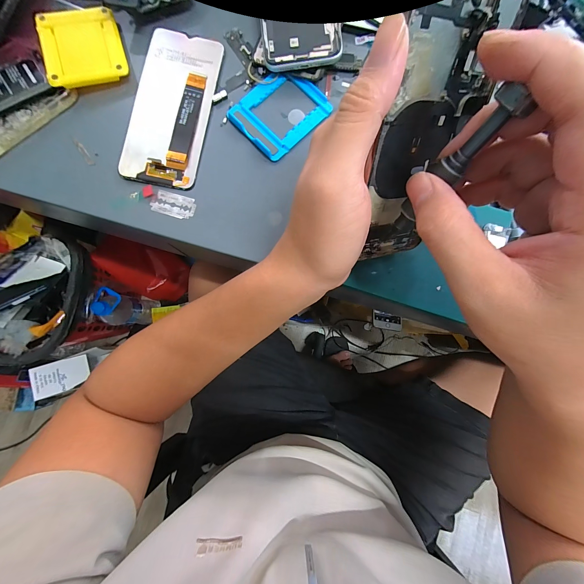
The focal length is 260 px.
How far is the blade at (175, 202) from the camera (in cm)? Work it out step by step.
Endpoints: (151, 198), (195, 211)
Actual size ≈ 4.3 cm
Size in the image = √((195 − 151)² + (211 − 198)²) = 46 px
Depth = focal length × actual size ÷ size in the image = 260 × 4.3 ÷ 46 = 24.3 cm
